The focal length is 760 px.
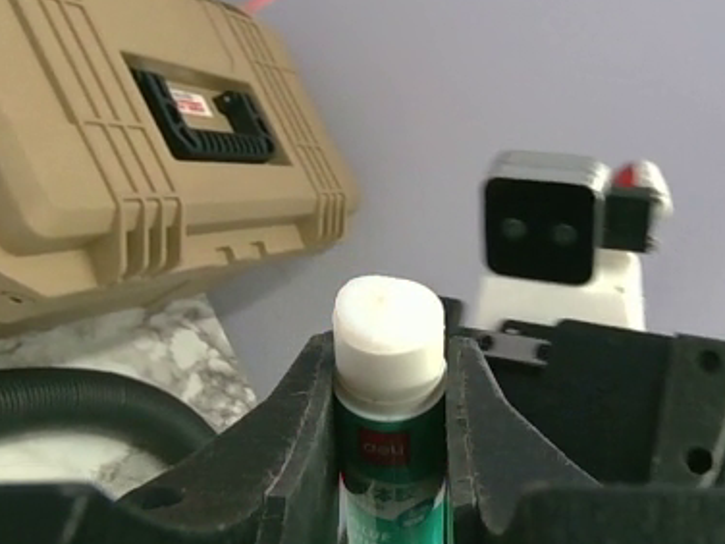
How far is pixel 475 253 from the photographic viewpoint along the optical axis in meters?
0.761

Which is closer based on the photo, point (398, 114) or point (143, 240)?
point (143, 240)

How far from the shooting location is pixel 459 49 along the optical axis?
751mm

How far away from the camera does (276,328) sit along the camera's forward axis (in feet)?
2.801

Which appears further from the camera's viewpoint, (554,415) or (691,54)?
(691,54)

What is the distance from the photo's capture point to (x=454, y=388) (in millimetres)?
113

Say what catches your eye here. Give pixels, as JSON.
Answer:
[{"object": "stick", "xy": [390, 462]}]

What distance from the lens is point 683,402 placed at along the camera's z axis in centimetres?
21.1

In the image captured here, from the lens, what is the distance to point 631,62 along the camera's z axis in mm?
687

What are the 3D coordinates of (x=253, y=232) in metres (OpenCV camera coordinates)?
(-0.082, -0.030, 0.586)

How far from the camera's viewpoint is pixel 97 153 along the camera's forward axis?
1.358 feet

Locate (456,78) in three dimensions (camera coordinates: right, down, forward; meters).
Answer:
(0.095, -0.196, 0.754)

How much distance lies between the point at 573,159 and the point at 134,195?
0.253 m

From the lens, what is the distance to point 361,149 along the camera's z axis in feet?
2.617

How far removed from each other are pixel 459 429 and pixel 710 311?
0.654m

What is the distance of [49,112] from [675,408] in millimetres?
338

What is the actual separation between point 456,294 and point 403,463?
692mm

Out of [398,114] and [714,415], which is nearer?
[714,415]
